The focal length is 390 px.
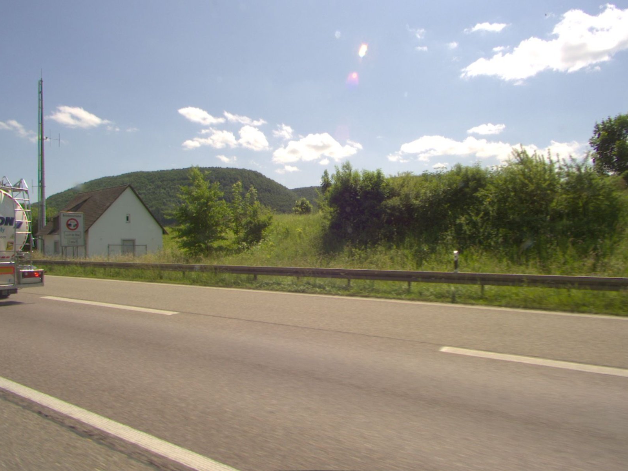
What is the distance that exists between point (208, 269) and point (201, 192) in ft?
27.1

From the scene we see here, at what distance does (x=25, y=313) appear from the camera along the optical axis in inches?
349

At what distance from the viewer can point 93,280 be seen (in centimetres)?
1769

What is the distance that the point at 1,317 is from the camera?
8.28 m

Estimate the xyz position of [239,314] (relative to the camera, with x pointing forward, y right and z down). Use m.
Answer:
(8.67, -1.68, 1.70)

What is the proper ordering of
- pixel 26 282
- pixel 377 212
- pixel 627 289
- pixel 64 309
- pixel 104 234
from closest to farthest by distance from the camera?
pixel 627 289 < pixel 64 309 < pixel 26 282 < pixel 377 212 < pixel 104 234

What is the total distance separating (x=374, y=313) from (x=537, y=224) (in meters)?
9.21

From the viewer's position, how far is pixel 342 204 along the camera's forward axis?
19.1m

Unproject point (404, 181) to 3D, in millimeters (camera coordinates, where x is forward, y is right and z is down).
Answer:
(18227, 4298, -2427)

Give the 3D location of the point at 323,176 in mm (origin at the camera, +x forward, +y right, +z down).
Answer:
(34597, 876, -5086)

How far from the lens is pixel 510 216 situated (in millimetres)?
15759

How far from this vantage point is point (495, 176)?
14.8m

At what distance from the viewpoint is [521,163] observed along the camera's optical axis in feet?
48.7

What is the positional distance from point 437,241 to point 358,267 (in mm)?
3619

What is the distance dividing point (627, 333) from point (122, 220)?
118 feet

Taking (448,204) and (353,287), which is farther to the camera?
(448,204)

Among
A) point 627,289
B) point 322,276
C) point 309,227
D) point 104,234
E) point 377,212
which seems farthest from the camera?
point 104,234

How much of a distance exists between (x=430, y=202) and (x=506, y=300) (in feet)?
24.1

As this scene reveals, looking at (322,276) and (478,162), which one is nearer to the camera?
(322,276)

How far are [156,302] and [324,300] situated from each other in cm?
464

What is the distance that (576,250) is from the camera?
1256cm

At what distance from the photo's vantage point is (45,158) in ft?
143
